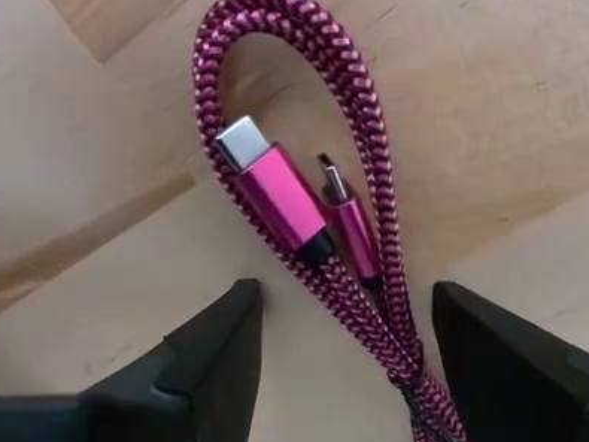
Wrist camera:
**Is the spot at (537,30) at a shallower depth than the spot at (27,344)?**
yep

**Tell me how far into the scene the table at (583,84) sits, measured from the camera. Answer in cm.**
8.8cm

**Quick sanity check: the spot at (88,227) more than 20cm out from the camera?**
nope

